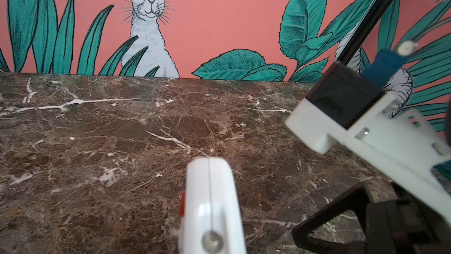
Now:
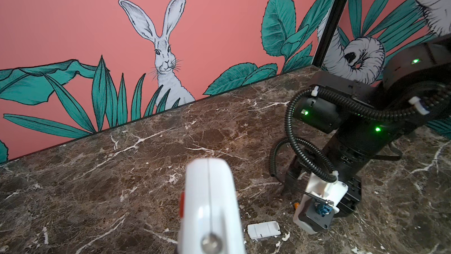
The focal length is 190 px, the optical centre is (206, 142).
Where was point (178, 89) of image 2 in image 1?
[159, 52]
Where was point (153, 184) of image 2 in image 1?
[66, 177]
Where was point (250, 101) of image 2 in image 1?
[252, 98]
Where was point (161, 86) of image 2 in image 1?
[135, 37]
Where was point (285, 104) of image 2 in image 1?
[293, 114]
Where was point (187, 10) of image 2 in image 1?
out of view
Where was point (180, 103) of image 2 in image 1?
[157, 74]
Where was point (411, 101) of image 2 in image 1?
moved
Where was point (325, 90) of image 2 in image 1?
moved
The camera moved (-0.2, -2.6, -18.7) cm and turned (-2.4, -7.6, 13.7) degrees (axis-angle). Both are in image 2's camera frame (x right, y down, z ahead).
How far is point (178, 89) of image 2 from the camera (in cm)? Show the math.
Same point in image 1: (159, 52)
Lens distortion: small, but non-square pixels can throw off triangulation
Depth by eye ≈ 64.3 cm
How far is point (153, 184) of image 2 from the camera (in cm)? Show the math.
Same point in image 1: (66, 177)
Lens distortion: small
With the camera's turn undone = (66, 177) rotated by (2.4, 7.6, -13.7) degrees = (112, 193)
Parallax in x = 112 - 153 = -41 px
Pixels from centre = 112 - 206 = -94 px
Depth = (focal length × move right - pixels from centre × move ahead) / parallax = (190 × (-0.2) - (-94) × (-18.7)) / (-41) = (-38 - 1757.8) / (-41) = -1795.8 / (-41) = 43.8 cm
